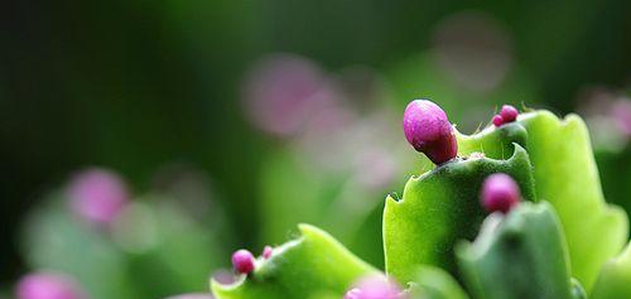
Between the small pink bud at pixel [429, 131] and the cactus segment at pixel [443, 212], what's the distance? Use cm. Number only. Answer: 1.1
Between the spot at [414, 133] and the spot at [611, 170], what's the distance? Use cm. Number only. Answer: 7.1
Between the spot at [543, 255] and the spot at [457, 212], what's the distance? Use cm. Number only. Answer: 2.1
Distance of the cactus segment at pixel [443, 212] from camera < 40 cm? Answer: yes
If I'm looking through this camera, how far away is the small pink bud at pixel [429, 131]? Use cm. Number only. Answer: 22.7
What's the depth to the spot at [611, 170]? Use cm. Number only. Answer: 29.0
